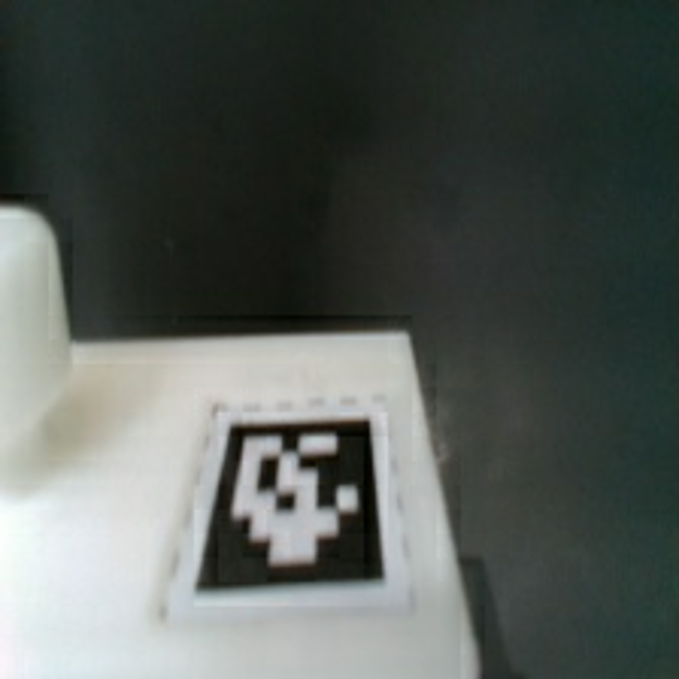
What's the z-distance of the spot at column 650, row 356 from the camera?
A: 4.0 cm
B: 2.1 cm
C: 7.5 cm
D: 14.1 cm
D: 14.1 cm
Tell me how far into the scene the spot at column 16, row 107 sits, measured from the camera.
A: 5.6 cm
B: 27.0 cm
C: 2.6 cm
D: 12.3 cm
D: 12.3 cm
In this picture, how far from the camera is the spot at column 565, row 198?
A: 6.8 cm
B: 13.0 cm
B: 13.0 cm
depth of the spot at column 489, row 304
A: 29.3 cm
B: 13.7 cm
C: 62.6 cm
D: 6.4 cm
B: 13.7 cm
Give the depth of the spot at column 556, row 331 relative to the camera.
A: 13.9 cm
B: 8.3 cm
A: 13.9 cm
What distance separates the spot at column 462, row 77 from the spot at column 16, row 107?
A: 11.4 cm
B: 24.9 cm
A: 11.4 cm
